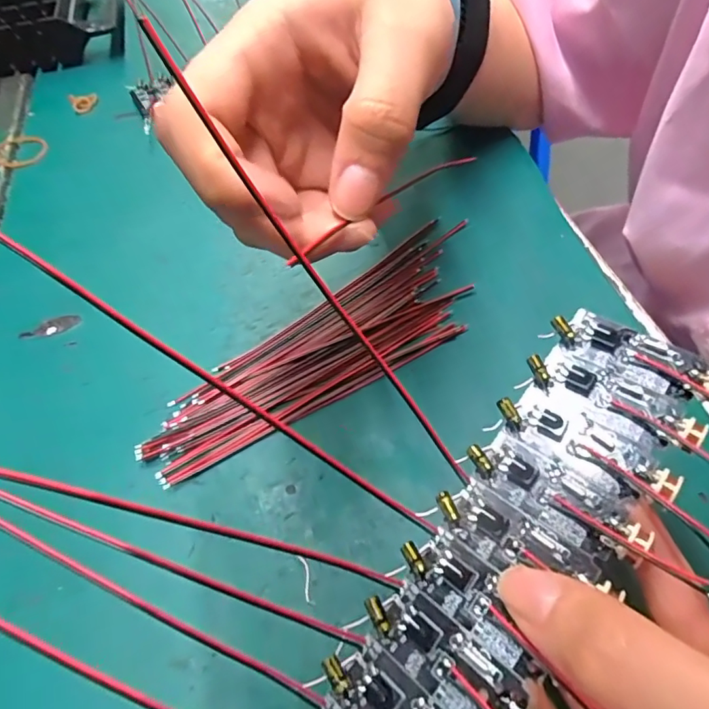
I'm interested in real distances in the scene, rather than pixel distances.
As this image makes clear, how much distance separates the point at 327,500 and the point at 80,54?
0.390m

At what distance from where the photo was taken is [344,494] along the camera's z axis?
193 mm

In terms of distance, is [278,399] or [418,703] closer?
[418,703]

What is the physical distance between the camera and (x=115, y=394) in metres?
0.222

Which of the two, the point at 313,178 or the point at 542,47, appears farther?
the point at 542,47

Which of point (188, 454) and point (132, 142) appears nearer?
point (188, 454)

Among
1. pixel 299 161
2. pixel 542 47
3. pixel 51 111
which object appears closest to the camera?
pixel 299 161

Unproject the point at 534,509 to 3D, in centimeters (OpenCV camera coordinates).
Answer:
(4.7, 3.9, 13.7)

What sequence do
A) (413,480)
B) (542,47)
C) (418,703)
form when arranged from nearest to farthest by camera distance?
1. (418,703)
2. (413,480)
3. (542,47)

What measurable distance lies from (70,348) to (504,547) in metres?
0.203

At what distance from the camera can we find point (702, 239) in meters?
0.206

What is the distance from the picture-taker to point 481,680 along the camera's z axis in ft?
0.405

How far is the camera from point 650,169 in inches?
8.44

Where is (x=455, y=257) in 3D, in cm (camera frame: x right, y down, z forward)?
(5.1, -5.0, 25.1)

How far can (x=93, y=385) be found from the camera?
22.5 cm

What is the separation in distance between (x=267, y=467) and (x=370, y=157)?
0.123 metres

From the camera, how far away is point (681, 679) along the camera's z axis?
0.095 meters

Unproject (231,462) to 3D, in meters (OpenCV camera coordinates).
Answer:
(-0.047, 0.040, 0.202)

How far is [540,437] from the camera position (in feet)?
0.474

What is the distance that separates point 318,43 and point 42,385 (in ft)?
0.611

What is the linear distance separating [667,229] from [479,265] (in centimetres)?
8.2

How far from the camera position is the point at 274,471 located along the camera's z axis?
19.9cm

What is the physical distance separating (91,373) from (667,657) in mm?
221
